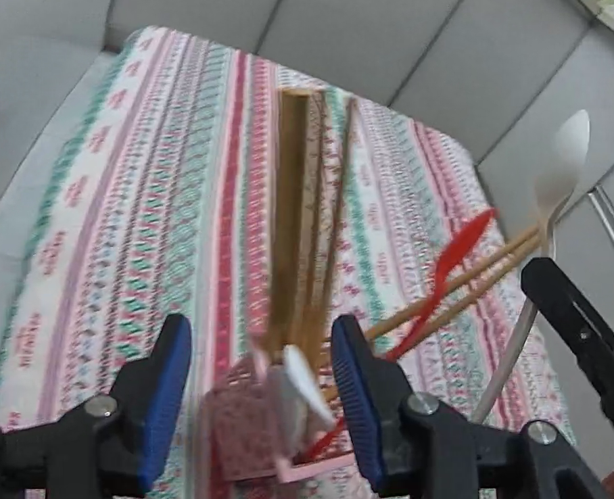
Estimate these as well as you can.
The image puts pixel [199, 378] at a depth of 26.3 centimeters.
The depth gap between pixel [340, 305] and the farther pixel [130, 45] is 9.1 centimeters.
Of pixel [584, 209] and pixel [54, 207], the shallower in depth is pixel [54, 207].
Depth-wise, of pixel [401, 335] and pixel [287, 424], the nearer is pixel [287, 424].
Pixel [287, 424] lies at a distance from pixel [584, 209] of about 102.6 centimeters.
